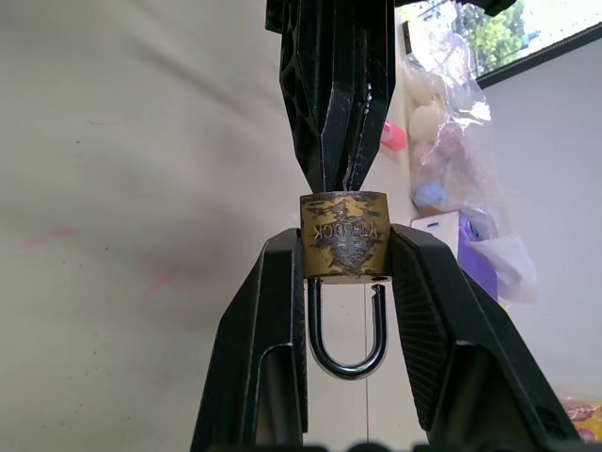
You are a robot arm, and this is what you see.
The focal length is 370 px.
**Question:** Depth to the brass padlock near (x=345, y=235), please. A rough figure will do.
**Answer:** The brass padlock near (x=345, y=235) sits about 9 centimeters away.

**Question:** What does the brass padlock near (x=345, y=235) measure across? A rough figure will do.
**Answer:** It's about 2 centimeters across.

